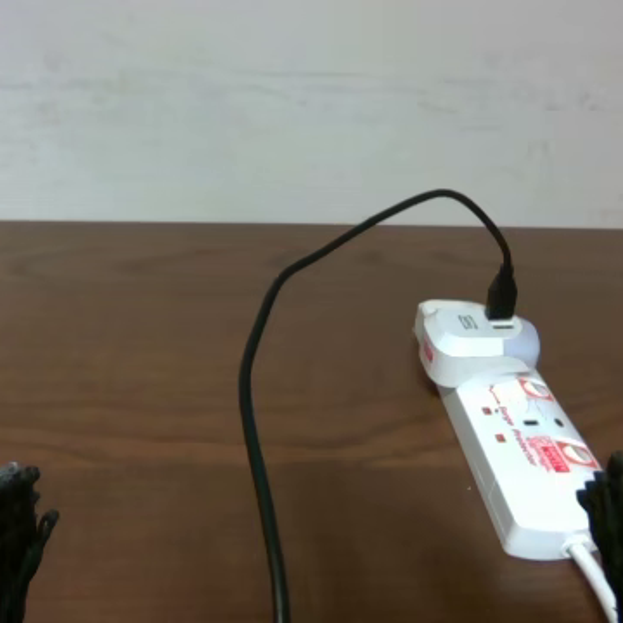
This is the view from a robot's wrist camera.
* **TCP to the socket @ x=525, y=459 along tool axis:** 0.17m.
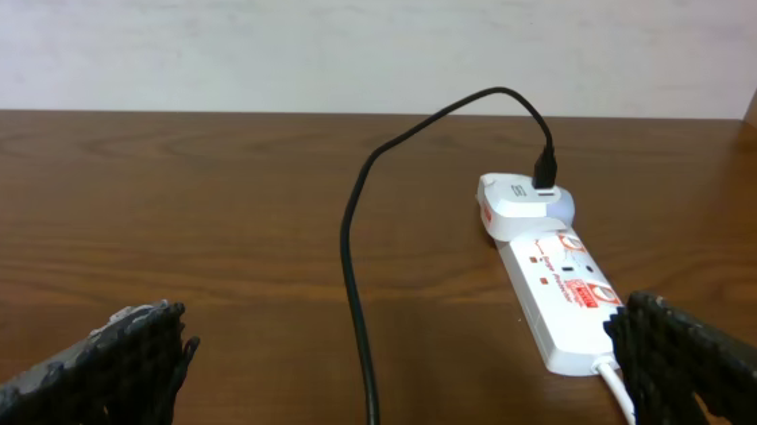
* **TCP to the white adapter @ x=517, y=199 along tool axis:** 0.23m.
